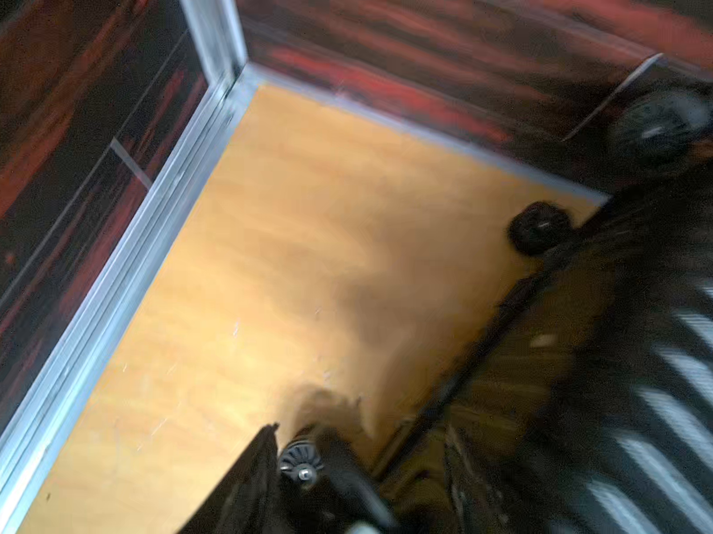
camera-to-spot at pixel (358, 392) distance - 29.8 centimetres
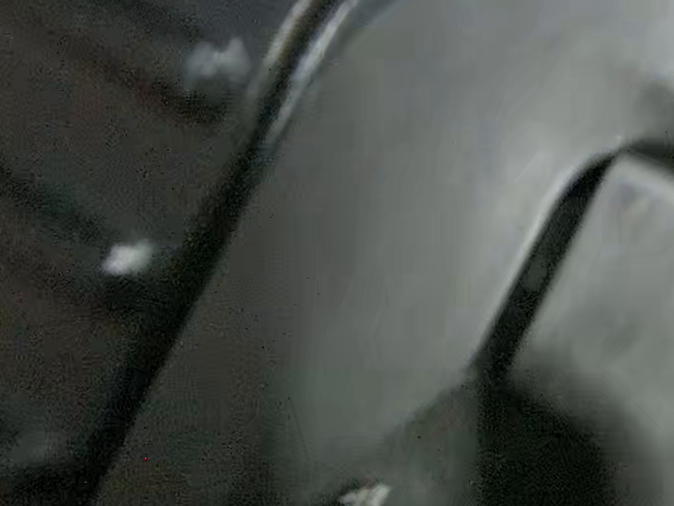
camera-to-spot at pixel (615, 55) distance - 6.4 centimetres
